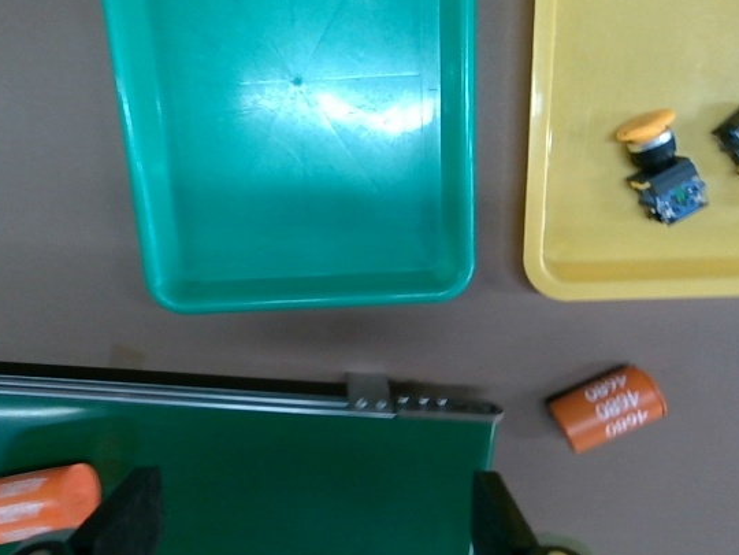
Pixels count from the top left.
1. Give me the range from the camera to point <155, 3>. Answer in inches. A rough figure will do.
15 inches from the camera.
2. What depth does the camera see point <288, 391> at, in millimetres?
452 millimetres.
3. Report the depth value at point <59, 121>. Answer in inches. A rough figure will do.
Its depth is about 16 inches.
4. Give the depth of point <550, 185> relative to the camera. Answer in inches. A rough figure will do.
Somewhere near 16 inches.
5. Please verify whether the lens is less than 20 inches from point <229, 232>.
Yes
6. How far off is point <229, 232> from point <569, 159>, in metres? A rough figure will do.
The distance is about 0.27 metres.
